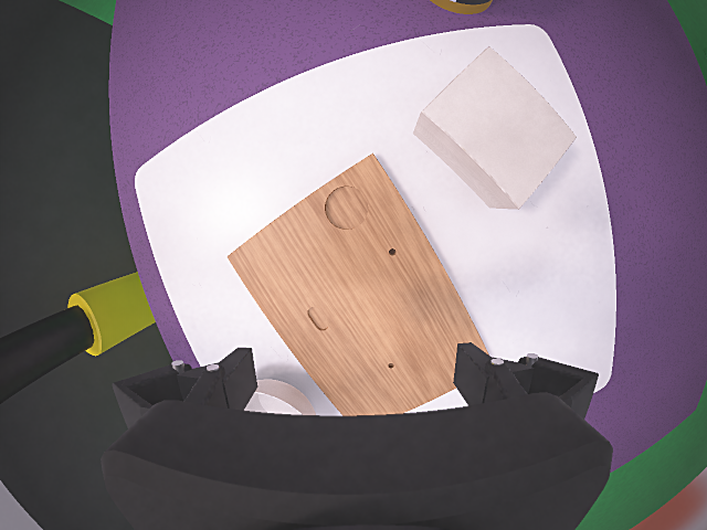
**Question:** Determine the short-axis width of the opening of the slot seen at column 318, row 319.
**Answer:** 1.1 centimetres

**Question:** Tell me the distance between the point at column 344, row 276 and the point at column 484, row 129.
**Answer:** 13.9 centimetres

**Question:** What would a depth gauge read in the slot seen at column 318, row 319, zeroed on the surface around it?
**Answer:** 0.4 centimetres

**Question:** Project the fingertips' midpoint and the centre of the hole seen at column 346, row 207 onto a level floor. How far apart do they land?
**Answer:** 6.7 centimetres

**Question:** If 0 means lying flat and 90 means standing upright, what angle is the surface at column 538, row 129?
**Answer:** 0 degrees

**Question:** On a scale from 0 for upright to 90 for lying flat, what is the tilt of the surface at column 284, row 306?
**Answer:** 90 degrees

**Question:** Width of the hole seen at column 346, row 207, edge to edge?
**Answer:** 3.1 centimetres

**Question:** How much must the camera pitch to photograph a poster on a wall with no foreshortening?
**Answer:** 77 degrees

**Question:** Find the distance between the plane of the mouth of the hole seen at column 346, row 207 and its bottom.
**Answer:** 0.4 centimetres

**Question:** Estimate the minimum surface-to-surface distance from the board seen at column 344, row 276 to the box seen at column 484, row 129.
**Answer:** 3.4 centimetres

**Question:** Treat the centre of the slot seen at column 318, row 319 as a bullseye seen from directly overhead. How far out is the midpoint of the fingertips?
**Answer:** 4.5 centimetres

